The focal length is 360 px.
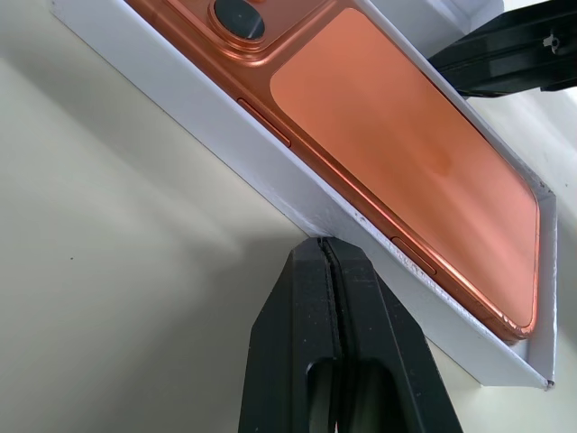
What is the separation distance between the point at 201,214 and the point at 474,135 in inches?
4.27

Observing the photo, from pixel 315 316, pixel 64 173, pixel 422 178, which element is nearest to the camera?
pixel 315 316

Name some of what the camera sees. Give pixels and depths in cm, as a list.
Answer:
- shallow white box (271, 172): 9.2 cm

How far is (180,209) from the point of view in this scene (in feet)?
0.298

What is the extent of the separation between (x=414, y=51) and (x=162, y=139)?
102mm

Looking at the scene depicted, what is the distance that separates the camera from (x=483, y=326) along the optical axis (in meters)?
0.096

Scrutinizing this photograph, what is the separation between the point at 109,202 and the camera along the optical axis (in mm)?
84

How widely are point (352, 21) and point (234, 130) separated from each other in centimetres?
6.8

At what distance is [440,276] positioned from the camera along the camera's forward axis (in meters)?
0.096

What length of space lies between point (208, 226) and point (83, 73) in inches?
1.97

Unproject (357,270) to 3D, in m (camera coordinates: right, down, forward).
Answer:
(0.014, 0.012, 0.074)

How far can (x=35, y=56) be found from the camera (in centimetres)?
8.5

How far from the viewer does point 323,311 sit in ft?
0.204

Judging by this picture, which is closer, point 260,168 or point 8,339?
point 8,339

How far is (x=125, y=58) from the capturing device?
0.290 ft

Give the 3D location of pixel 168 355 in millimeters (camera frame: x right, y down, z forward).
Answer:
(-26, 30, 75)

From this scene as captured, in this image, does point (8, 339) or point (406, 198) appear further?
point (406, 198)

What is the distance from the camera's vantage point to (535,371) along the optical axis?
3.91 inches
